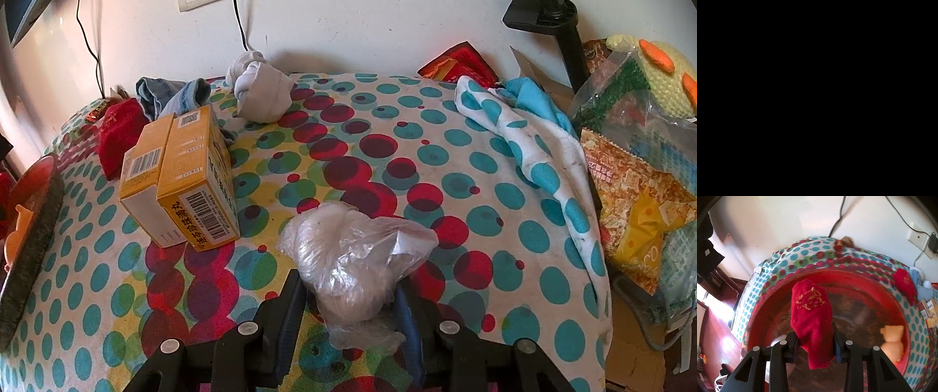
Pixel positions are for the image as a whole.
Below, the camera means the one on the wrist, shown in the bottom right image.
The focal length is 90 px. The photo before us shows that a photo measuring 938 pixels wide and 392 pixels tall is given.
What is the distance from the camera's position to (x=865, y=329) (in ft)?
0.518

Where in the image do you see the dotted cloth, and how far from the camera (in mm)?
(802, 256), 248 mm

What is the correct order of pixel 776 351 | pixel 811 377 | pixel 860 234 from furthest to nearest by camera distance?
pixel 860 234
pixel 811 377
pixel 776 351

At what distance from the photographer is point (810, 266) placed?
249 millimetres

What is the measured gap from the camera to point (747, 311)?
0.372 m

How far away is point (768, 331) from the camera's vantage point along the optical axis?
173mm

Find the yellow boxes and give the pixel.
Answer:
(929, 310)

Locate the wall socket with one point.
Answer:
(918, 239)

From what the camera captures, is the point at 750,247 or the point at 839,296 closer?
the point at 839,296

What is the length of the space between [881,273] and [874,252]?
0.119 metres

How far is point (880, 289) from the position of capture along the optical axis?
0.158 m

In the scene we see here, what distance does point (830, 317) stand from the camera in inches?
4.21

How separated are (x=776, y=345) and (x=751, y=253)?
2.358 ft

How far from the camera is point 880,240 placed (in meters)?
0.215

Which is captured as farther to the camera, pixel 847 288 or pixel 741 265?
pixel 741 265

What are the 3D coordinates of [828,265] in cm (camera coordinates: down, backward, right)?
(-9.3, -23.9, 3.5)

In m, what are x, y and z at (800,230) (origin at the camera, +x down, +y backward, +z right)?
(-0.282, -0.297, -0.064)

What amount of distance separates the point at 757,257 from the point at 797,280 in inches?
22.56

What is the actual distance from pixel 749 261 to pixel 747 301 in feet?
1.420

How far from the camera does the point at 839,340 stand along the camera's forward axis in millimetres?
80

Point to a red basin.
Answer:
(847, 277)
